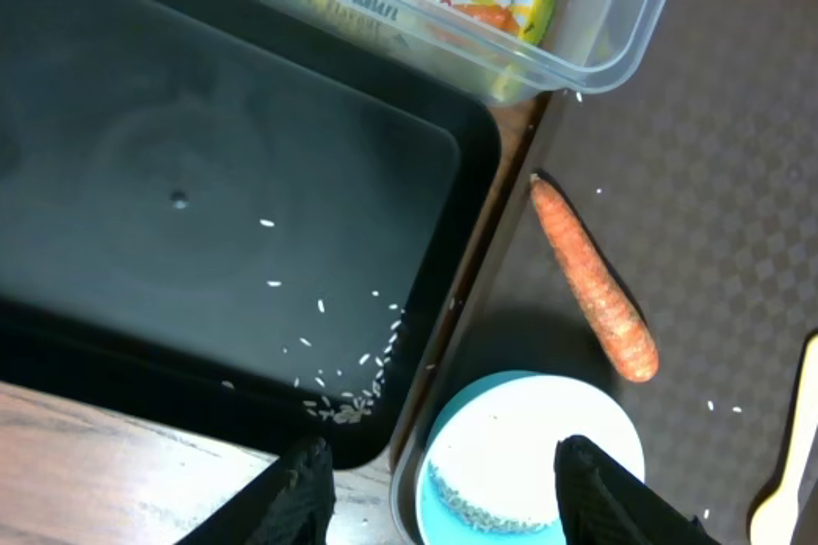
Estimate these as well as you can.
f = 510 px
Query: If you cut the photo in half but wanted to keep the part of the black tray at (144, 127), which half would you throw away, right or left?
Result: Right
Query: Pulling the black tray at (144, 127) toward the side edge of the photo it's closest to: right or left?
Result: Left
